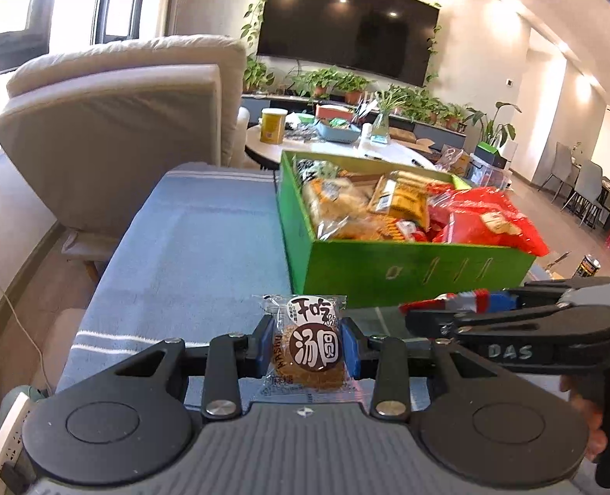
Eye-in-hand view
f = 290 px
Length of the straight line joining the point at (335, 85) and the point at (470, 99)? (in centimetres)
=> 158.4 cm or so.
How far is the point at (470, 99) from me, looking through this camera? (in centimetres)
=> The depth is 249.9 cm.
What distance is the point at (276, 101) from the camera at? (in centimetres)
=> About 216.6 cm from the camera.
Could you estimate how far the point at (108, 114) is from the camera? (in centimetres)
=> That's 39.6 cm.
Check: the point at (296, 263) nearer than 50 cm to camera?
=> Yes.
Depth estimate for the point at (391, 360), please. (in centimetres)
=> Its depth is about 8.2 cm.
